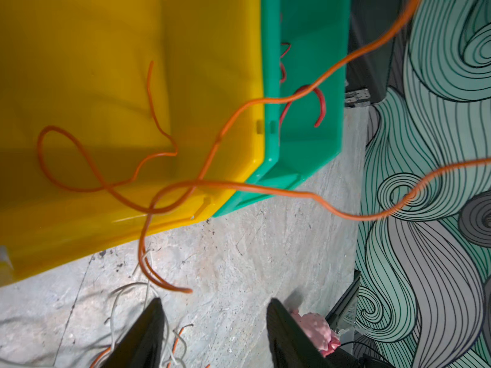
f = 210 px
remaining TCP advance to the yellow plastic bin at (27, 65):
6 cm
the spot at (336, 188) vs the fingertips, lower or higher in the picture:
higher
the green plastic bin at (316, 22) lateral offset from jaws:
right by 9 cm
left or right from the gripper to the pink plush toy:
right
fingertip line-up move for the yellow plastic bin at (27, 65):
left by 9 cm, then up by 9 cm
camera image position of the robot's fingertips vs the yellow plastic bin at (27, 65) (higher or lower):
lower
